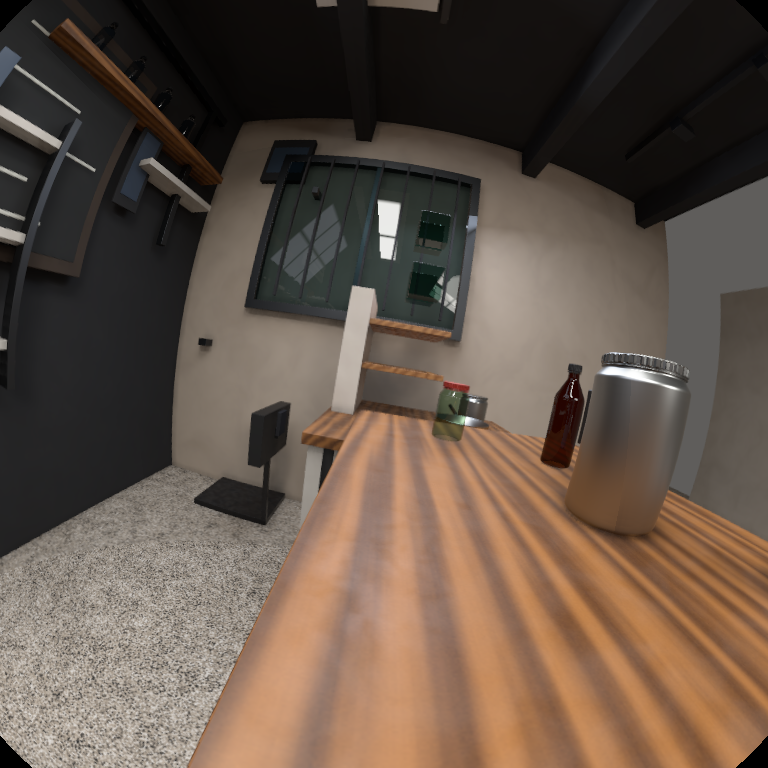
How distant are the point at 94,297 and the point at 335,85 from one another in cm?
204.8

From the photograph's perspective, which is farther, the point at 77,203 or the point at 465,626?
the point at 77,203

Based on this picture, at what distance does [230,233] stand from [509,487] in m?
2.38

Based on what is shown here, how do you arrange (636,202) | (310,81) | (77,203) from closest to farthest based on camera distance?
(77,203) → (310,81) → (636,202)

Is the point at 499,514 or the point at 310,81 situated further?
the point at 310,81

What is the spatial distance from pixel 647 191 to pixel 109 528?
14.732 ft

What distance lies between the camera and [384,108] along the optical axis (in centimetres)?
170.0

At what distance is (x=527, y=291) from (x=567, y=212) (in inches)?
32.62

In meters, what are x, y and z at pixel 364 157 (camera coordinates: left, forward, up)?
(0.144, 1.900, 1.673)

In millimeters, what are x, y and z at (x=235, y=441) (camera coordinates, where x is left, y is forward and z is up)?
(1074, 2073, -416)

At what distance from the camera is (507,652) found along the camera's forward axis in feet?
0.43

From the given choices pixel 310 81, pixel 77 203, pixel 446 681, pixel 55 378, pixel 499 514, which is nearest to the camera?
pixel 446 681

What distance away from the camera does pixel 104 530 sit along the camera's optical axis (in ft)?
3.50

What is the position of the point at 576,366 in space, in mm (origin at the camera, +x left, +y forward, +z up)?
(-401, 570, 36)

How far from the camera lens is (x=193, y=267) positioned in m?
1.97

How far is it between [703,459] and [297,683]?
5204mm

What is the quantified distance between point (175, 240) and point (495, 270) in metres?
2.23

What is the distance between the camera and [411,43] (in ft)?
3.39

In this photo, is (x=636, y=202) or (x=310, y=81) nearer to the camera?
(x=310, y=81)

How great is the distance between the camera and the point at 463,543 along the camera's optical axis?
265 millimetres

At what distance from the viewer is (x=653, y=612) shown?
0.452ft

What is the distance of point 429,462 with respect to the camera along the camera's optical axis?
1.674 feet

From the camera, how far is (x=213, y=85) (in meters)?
1.28
